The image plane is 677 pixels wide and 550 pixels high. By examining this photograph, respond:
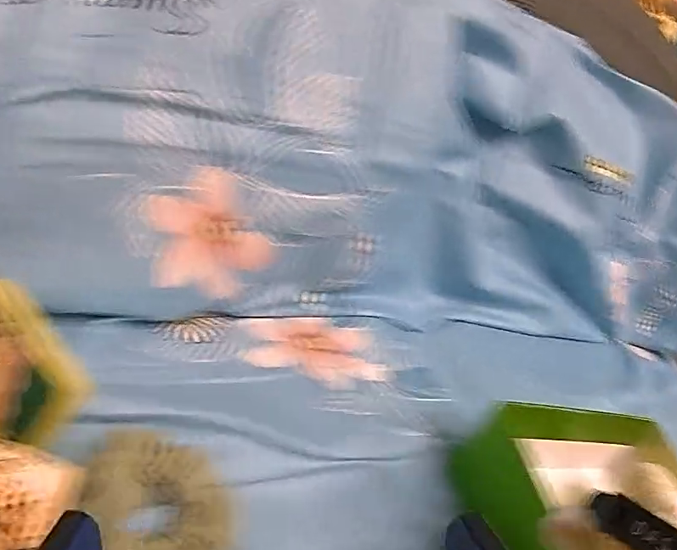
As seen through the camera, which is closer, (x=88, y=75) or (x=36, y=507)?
(x=36, y=507)

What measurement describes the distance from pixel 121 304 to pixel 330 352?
0.549 ft

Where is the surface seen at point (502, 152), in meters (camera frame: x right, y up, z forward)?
(0.166, 0.129, 0.506)

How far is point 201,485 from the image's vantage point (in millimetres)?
249

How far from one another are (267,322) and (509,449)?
217mm

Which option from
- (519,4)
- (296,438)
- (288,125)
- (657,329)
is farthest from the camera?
(657,329)

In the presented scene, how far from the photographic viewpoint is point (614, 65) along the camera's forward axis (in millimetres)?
692

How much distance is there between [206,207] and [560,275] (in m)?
0.426

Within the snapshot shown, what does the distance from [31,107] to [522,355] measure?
509mm

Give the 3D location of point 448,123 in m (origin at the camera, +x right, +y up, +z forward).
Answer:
(0.090, 0.126, 0.410)

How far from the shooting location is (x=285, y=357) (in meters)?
0.391

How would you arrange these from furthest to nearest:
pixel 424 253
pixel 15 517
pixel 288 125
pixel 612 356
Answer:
1. pixel 612 356
2. pixel 424 253
3. pixel 288 125
4. pixel 15 517

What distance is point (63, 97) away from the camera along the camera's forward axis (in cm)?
28.0

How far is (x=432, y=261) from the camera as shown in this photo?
0.528m

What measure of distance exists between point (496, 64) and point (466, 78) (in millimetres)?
36

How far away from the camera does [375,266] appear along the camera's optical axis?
468mm

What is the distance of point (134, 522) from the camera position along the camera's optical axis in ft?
0.713

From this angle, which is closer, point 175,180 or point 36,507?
point 36,507

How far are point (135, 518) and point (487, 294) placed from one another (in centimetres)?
43.0

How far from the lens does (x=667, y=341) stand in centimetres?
71.4

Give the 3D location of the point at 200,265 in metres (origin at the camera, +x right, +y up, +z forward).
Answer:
(-0.095, 0.008, 0.356)

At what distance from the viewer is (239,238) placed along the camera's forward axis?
35.9 cm
